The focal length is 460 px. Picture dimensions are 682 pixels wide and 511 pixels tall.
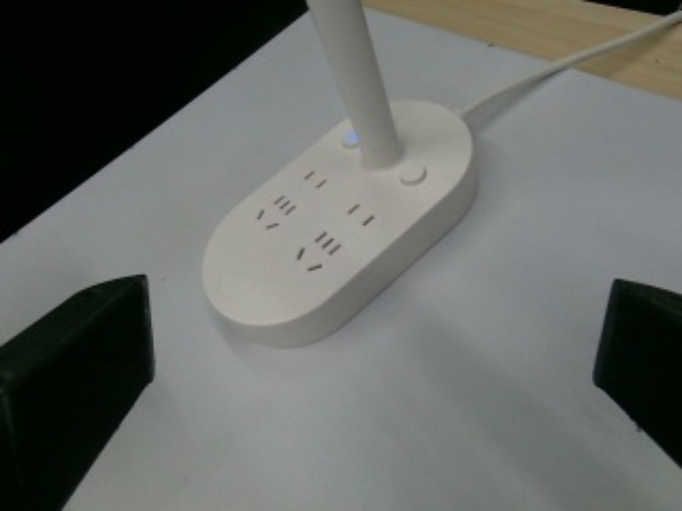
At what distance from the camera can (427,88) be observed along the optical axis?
0.348m

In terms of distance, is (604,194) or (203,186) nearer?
(604,194)

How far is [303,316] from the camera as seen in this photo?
0.766 feet

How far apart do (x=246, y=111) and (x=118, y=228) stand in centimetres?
14.8

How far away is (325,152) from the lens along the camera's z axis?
294 mm

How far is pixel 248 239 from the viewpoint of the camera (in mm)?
273

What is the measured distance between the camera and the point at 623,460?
18.4 centimetres

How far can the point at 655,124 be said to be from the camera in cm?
26.6

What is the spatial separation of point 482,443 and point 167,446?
0.540ft

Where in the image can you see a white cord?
(578, 54)

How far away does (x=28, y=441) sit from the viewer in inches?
2.32

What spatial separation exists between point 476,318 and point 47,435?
0.204 metres

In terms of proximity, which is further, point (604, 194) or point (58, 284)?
point (58, 284)

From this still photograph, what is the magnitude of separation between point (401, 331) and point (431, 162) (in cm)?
9.5

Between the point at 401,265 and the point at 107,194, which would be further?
the point at 107,194

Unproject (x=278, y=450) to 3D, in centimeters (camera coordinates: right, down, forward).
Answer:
(-3.1, 9.7, 22.9)

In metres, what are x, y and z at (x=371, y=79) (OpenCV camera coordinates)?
(0.015, -0.086, 0.226)

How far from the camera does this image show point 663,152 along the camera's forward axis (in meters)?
0.254
